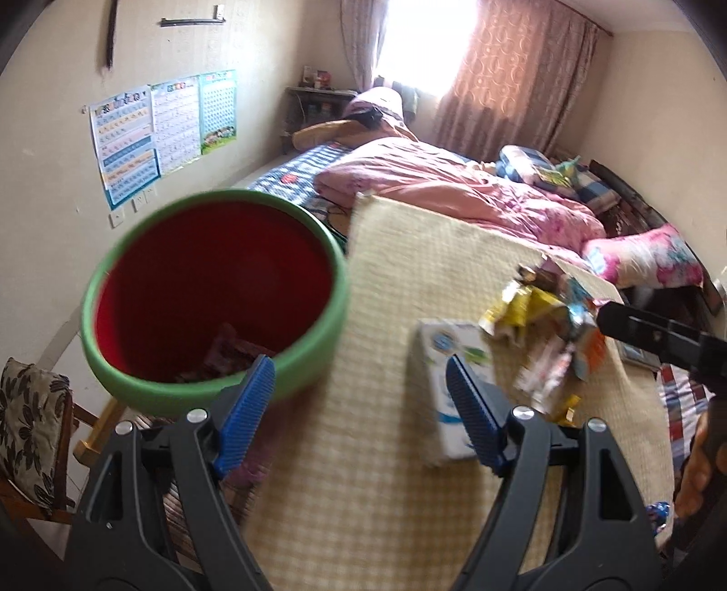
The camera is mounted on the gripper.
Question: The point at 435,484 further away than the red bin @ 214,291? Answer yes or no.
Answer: No.

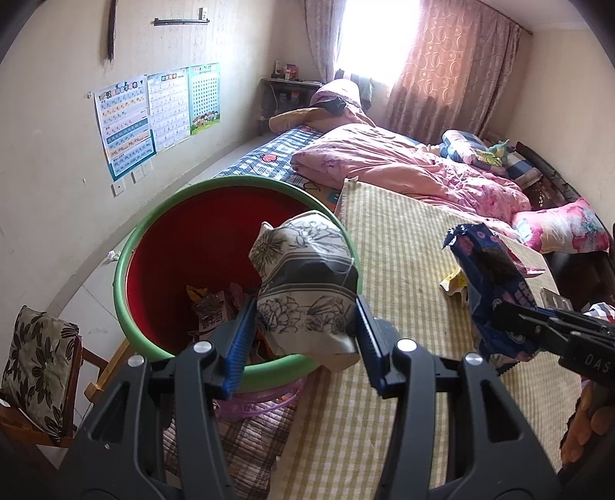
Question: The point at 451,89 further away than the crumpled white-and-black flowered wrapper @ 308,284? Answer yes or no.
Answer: Yes.

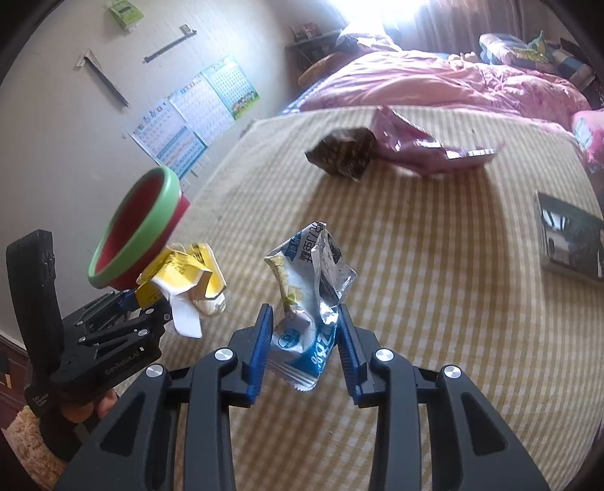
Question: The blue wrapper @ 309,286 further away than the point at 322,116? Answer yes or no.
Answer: No.

